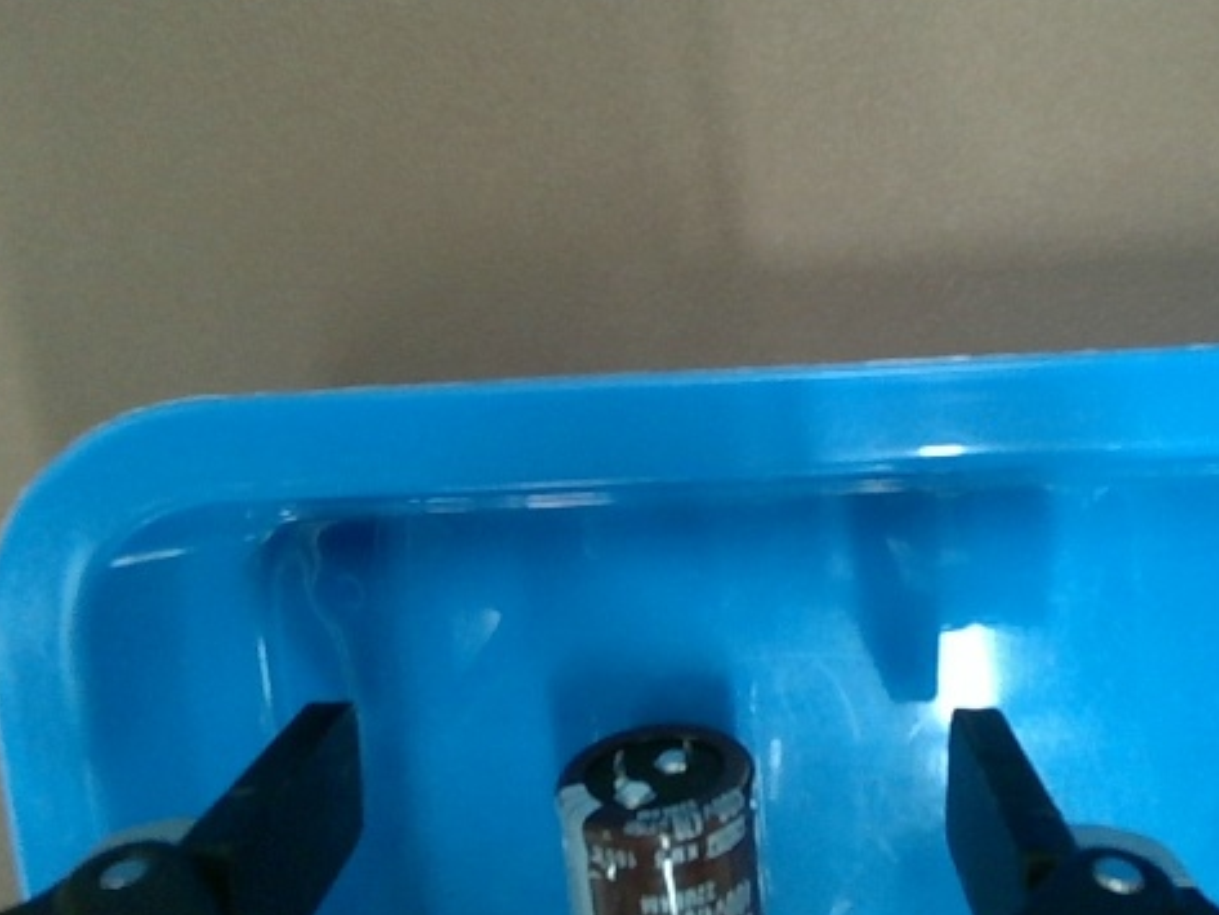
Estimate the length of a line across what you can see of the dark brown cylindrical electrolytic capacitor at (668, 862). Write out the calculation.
True size ≈ 2.7 cm
Edge pixels: (567, 869), (755, 856)
Size in pixels = √((755 − 567)² + (869 − 856)²) = 188 px
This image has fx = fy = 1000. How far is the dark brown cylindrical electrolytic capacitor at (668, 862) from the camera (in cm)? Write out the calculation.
Distance = focal length × true size / size in pixels = 1000 × 2.7 / 188 = 14.4 cm
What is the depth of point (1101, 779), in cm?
16.5
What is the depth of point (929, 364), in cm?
12.7
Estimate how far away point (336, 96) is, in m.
0.155
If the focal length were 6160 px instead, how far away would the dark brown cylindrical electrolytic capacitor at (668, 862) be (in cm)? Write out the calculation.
Distance = focal length × true size / size in pixels = 6160 × 2.7 / 188 = 88.5 cm
